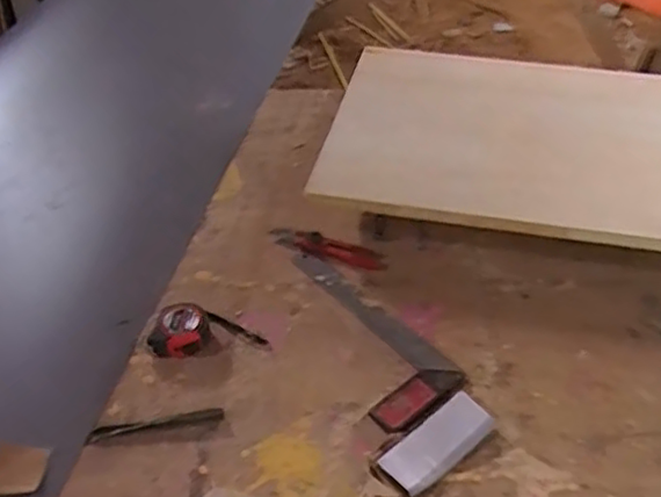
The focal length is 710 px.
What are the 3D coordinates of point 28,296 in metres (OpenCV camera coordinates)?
(-0.492, 0.078, 1.153)

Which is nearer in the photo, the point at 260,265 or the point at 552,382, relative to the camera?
the point at 552,382

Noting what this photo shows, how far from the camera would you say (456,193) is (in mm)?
1013

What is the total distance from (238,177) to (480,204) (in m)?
0.39

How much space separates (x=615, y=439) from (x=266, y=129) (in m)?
0.74

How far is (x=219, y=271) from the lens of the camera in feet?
3.26

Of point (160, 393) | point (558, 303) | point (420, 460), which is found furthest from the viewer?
point (558, 303)

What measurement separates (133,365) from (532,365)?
49.1cm

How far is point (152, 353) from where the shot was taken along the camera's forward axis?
0.87 meters

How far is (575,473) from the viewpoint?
774 millimetres

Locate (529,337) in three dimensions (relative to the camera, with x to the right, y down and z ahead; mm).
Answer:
(259, 116, 922)

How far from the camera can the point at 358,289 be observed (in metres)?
0.97

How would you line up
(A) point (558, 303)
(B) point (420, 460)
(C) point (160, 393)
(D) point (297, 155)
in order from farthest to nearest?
(D) point (297, 155) > (A) point (558, 303) > (C) point (160, 393) > (B) point (420, 460)

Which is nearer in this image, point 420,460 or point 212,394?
point 420,460

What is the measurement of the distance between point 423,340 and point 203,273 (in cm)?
31.8

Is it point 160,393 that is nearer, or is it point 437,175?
point 160,393

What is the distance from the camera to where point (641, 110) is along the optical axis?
1.29 m

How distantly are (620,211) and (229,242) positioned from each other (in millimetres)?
596

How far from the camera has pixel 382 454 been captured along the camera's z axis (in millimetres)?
756

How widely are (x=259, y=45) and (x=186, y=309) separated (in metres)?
0.67

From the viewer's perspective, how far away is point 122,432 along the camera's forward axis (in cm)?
80.0

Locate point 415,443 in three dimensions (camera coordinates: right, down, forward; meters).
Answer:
(0.093, 0.212, 0.772)

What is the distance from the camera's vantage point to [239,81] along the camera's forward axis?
4.364 ft
